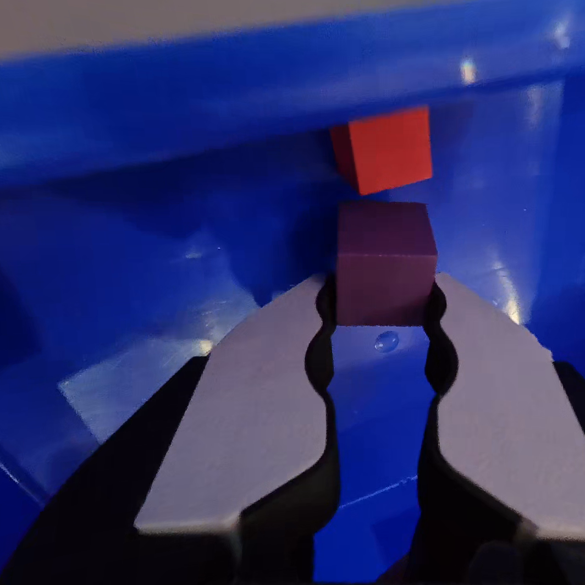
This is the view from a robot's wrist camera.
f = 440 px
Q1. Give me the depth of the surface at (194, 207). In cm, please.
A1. approximately 12.9 centimeters

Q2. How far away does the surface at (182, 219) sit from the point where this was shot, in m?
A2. approximately 0.131 meters

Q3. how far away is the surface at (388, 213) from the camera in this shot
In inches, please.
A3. approximately 4.8 inches

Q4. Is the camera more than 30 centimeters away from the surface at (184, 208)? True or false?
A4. false

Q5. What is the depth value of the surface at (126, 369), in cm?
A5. approximately 15.1 centimeters

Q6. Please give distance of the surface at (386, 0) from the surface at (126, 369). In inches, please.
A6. approximately 5.1 inches

